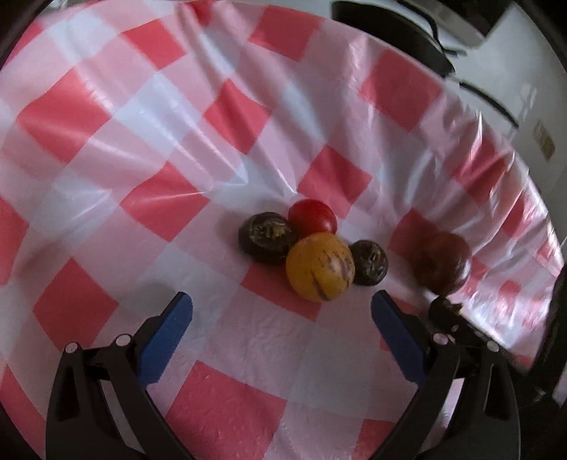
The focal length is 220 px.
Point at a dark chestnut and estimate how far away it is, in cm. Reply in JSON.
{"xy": [268, 238], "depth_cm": 14.5}
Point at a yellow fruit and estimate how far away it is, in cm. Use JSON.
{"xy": [319, 266], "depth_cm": 12.0}
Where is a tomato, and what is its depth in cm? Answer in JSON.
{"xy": [312, 218], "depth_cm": 15.8}
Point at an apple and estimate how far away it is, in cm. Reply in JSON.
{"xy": [442, 266], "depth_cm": 16.3}
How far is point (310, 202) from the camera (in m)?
0.165
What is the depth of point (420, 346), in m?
0.060
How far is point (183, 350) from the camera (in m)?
0.098
